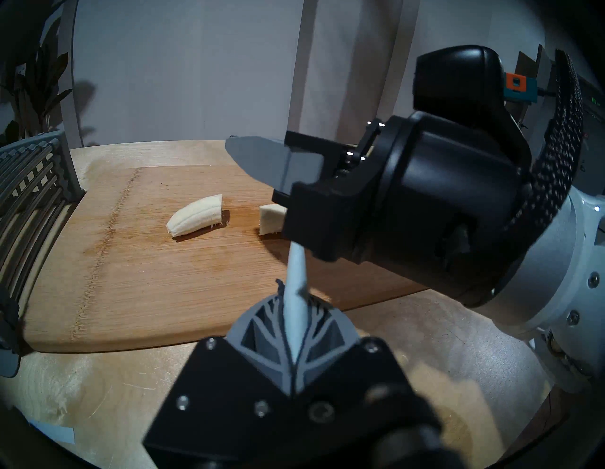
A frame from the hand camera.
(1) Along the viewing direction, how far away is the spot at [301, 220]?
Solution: Maybe 6.9 centimetres.
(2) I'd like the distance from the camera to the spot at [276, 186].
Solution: 12.6 centimetres or so.
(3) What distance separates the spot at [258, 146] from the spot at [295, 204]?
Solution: Just about 7.6 centimetres.
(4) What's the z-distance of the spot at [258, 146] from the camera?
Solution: It's 12.9 centimetres away.
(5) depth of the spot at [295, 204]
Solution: That's 6.9 centimetres.
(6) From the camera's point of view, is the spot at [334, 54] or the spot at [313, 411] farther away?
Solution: It would be the spot at [334, 54].
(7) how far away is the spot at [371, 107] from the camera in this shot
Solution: About 171.6 centimetres.
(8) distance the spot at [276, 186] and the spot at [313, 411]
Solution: That's roughly 10.2 centimetres.
